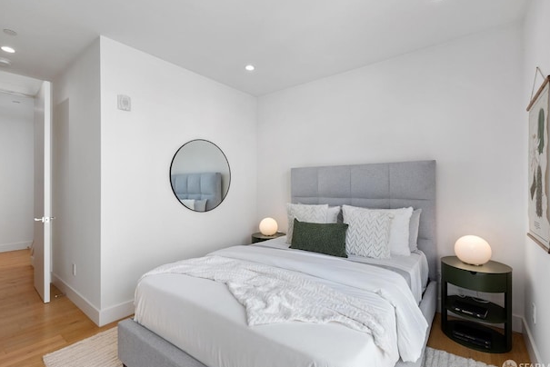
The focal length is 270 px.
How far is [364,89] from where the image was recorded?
3162 mm

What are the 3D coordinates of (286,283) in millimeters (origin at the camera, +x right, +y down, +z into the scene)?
(75, 646, 1728)

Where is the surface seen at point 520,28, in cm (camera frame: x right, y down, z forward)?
(210, -133, 231)

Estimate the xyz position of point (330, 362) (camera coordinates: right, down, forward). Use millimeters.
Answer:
(211, 686, 1029)

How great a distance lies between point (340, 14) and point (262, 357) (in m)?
2.47

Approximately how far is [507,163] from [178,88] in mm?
3403

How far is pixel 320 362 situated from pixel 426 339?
1511 mm

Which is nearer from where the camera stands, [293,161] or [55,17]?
[55,17]

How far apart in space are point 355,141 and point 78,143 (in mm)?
3111

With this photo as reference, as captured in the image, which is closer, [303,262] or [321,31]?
[303,262]

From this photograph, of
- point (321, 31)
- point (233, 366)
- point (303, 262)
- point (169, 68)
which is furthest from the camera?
point (169, 68)

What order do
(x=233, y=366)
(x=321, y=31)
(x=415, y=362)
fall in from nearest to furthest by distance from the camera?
(x=233, y=366) < (x=415, y=362) < (x=321, y=31)

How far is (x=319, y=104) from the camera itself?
3543mm

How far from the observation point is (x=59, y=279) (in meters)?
3.36

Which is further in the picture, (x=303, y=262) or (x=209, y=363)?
(x=303, y=262)

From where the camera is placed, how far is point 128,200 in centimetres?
268

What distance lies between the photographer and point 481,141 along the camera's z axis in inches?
97.5

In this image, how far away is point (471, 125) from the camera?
2.52 meters

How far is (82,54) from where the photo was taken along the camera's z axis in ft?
9.18

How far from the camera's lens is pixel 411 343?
145cm

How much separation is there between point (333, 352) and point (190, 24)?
2.61 meters

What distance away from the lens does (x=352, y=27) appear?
7.86ft

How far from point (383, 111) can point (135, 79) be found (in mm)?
2686
